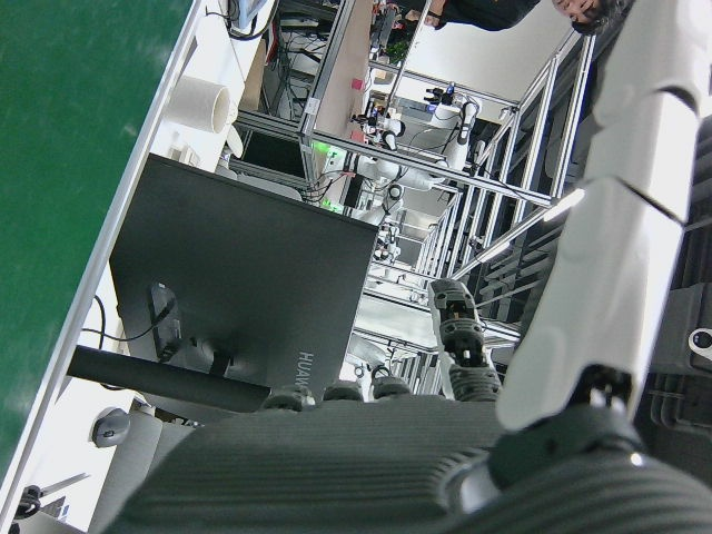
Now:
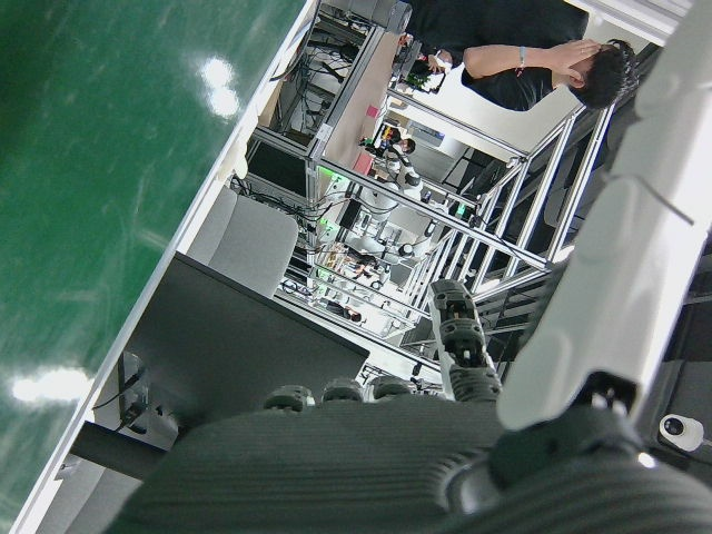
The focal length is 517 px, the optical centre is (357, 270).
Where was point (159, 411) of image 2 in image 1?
[193, 341]
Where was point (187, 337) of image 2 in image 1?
[207, 251]
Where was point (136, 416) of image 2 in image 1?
[172, 354]
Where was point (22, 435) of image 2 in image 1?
[71, 186]
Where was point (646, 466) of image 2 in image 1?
on the gripper
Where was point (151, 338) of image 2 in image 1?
[175, 261]
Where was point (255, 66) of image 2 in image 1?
out of view
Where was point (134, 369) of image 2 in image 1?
[163, 302]
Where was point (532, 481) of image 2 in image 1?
on the gripper
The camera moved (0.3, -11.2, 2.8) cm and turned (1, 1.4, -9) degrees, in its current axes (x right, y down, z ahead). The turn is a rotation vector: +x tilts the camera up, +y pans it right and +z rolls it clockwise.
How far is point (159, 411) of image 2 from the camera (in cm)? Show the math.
In image 1: (193, 341)
Lens distortion: small
Corrected for the turn = (193, 341) rotated by (-1, -1.4, 9) degrees = (169, 323)
Shift in y = 323 - 411 = -88 px
Pixels from centre = 323 - 270 = 53 px
Depth = (focal length * move down - pixels from centre * move ahead) / shift = (517 * (-11.2) - 53 * 2.8) / (-88) = (-5790.4 - 148.4) / (-88) = -5938.8 / (-88) = 67.5 cm
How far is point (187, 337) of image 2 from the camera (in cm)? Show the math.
In image 1: (207, 251)
Lens distortion: small
Corrected for the turn = (207, 251) rotated by (-1, -1.4, 9) degrees = (198, 236)
Shift in y = 236 - 337 = -101 px
Pixels from centre = 236 - 270 = -34 px
Depth = (focal length * move down - pixels from centre * move ahead) / shift = (517 * (-11.2) - (-34) * 2.8) / (-101) = (-5790.4 - (-95.2)) / (-101) = -5695.2 / (-101) = 56.4 cm
